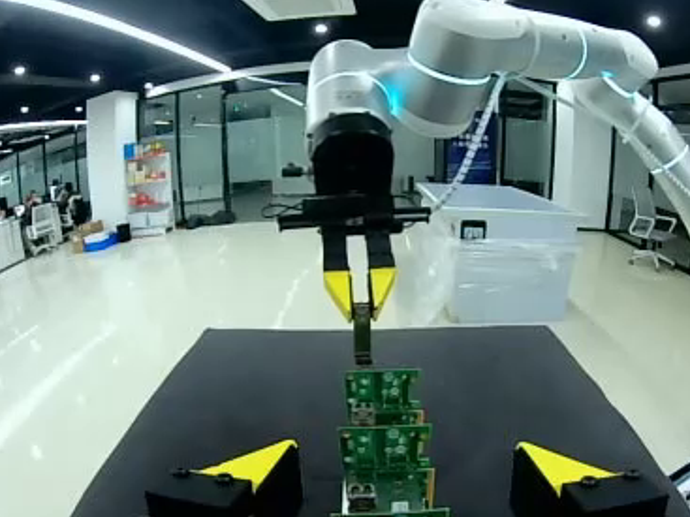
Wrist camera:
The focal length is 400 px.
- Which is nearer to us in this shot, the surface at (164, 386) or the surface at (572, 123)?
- the surface at (164, 386)
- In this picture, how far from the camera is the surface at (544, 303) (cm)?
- 243 cm
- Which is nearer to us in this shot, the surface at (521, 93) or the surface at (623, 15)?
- the surface at (623, 15)
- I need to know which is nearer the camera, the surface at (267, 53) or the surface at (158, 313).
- the surface at (158, 313)
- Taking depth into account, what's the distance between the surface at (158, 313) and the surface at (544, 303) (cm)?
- 295 cm
